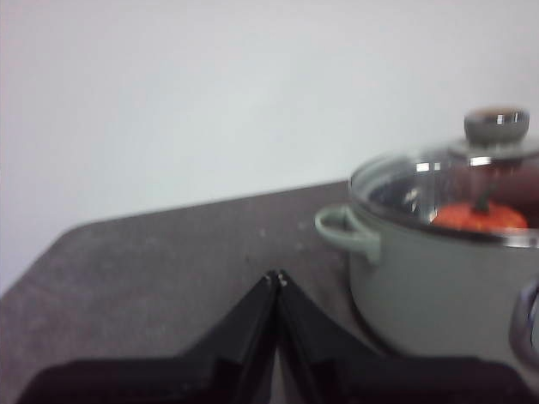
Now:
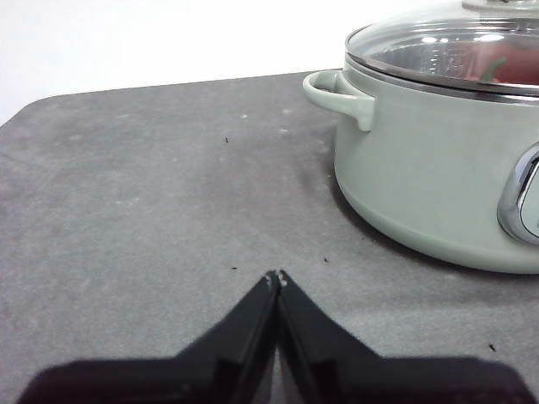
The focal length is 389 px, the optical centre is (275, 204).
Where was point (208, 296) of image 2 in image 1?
out of view
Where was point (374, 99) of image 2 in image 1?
[379, 238]
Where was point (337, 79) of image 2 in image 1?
[345, 216]
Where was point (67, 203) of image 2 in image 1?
[100, 336]
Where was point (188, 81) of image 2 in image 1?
[209, 201]
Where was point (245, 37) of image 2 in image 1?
[260, 160]
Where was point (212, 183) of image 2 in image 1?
hidden
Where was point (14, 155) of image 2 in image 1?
[51, 286]
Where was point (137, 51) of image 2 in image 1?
[164, 179]
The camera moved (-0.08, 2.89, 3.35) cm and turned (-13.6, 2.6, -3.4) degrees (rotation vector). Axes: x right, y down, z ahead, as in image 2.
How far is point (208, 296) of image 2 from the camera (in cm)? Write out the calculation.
In image 1: out of view, so can't triangulate
Estimated depth ≈ 28.7 cm
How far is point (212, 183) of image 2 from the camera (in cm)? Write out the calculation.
In image 1: hidden, so can't triangulate
Estimated depth ≈ 42.1 cm
